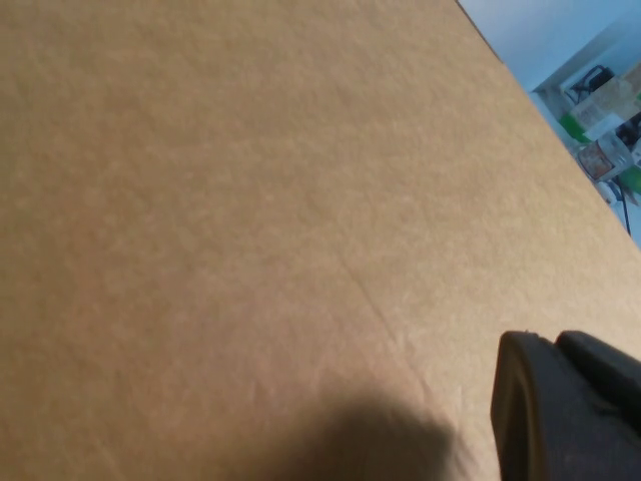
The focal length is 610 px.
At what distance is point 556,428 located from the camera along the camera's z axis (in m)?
0.08

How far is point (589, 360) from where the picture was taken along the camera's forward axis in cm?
10.2

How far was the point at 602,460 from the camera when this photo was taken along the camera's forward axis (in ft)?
0.24

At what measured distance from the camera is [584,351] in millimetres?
105

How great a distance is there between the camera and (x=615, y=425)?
8.3cm

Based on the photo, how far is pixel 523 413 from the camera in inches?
3.93

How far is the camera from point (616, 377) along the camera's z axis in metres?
0.10
